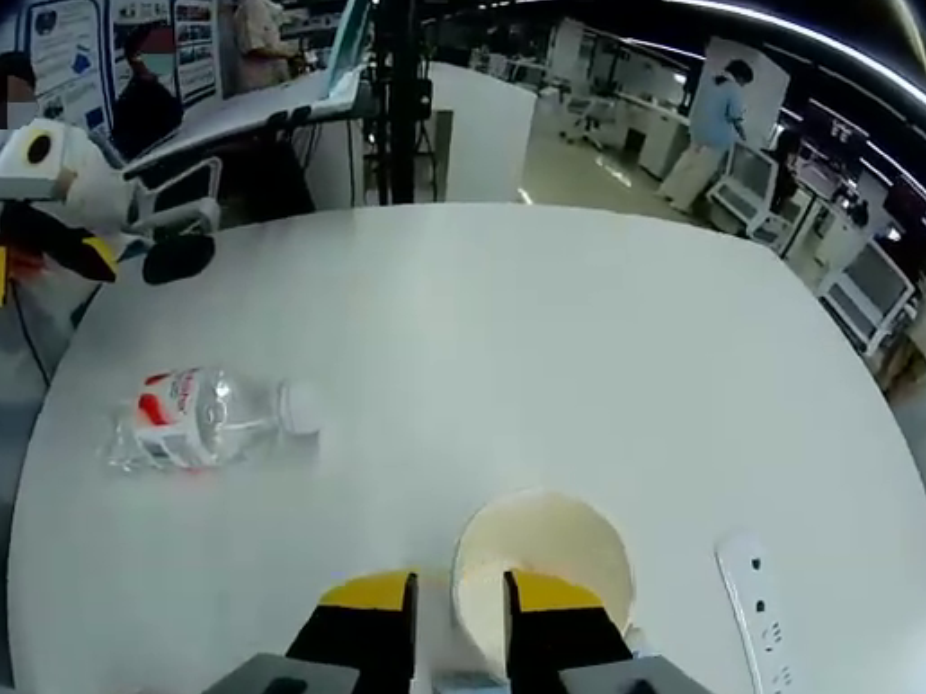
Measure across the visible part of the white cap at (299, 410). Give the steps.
Real size: about 2.8 cm
Edges: (299, 383), (299, 434)
Apparent size = 434 - 383 = 51 px
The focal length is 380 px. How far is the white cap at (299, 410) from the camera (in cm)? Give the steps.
Distance from the camera = focal length * real size / apparent size = 380 * 2.8 / 51 = 20.9 cm
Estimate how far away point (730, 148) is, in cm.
159.7
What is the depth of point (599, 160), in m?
2.99
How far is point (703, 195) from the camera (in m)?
2.37
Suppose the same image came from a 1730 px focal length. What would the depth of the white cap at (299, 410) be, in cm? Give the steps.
Distance from the camera = focal length * real size / apparent size = 1730 * 2.8 / 51 = 95.0 cm
